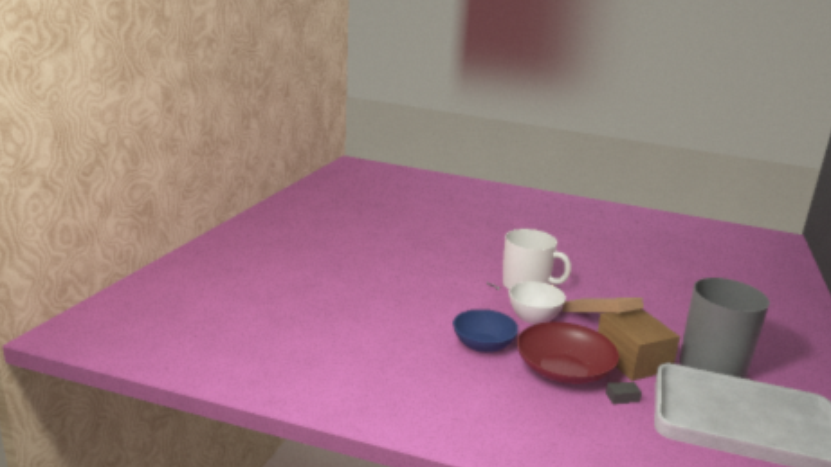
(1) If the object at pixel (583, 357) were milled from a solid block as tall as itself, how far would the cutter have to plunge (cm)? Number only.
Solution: 3.5
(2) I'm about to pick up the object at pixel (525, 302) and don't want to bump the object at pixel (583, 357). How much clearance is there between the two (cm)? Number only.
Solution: 3.8
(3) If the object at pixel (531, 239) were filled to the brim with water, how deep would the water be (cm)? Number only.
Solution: 8.6
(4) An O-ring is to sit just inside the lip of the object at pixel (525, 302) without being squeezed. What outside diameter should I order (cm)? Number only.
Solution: 9.1
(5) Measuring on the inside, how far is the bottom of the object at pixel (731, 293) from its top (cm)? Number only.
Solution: 12.2
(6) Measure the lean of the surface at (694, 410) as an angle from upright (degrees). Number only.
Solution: 90
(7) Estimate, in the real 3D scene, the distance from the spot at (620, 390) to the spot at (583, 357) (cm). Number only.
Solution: 10.4
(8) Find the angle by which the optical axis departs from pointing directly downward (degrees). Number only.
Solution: 67
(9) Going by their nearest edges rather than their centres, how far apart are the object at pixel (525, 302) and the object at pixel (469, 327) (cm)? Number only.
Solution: 4.0
